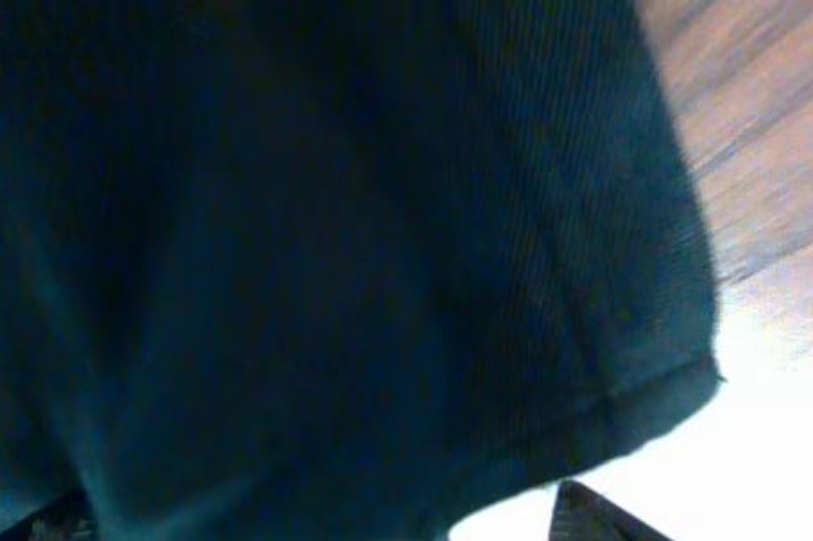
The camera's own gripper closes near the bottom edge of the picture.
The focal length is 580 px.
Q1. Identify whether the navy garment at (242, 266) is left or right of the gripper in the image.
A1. The navy garment at (242, 266) lies to the gripper's left.

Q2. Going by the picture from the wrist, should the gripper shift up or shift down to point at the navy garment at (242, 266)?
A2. To face the navy garment at (242, 266) head-on, the arm should shift in its camera frame up.

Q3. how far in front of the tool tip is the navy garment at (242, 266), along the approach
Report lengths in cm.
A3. Moving straight along its axis, the tool tip reaches the level of the navy garment at (242, 266) after 0.5 centimetres.

